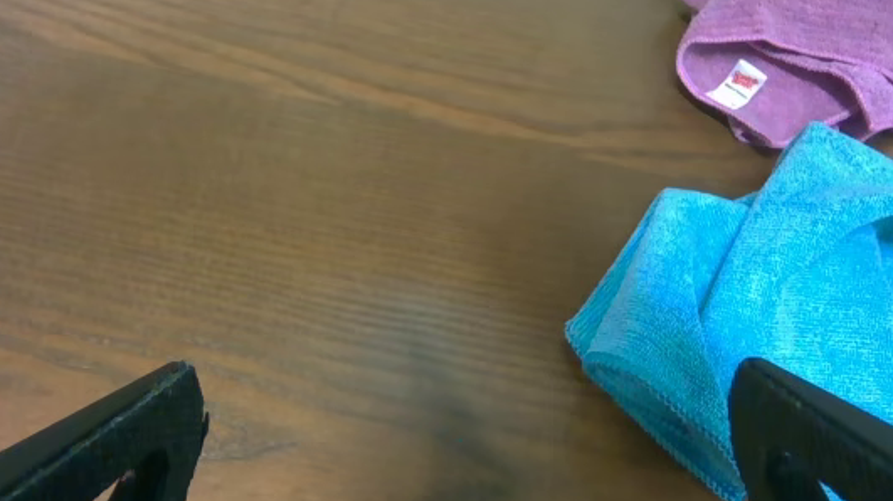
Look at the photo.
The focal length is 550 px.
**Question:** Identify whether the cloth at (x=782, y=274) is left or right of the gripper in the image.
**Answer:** It's right for the cloth at (x=782, y=274).

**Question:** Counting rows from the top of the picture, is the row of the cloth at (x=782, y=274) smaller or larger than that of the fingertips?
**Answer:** The row number is smaller for the cloth at (x=782, y=274).

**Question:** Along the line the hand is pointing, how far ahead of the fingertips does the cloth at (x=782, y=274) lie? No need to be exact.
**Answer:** Roughly 11 centimetres.

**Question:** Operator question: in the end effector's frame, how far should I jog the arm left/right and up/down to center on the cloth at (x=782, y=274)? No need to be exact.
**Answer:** You'd move 13 centimetres right and 4 centimetres down.

